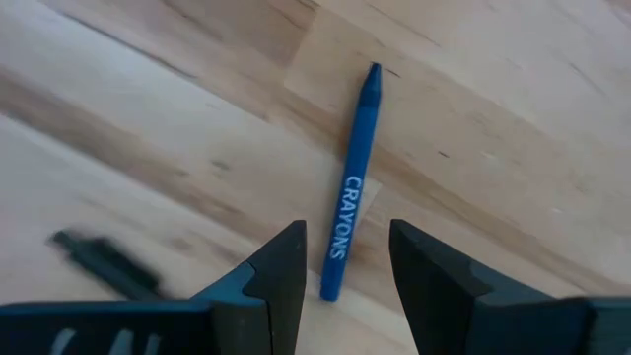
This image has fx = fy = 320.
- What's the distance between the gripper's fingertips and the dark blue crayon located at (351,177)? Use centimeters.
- 1.9 cm
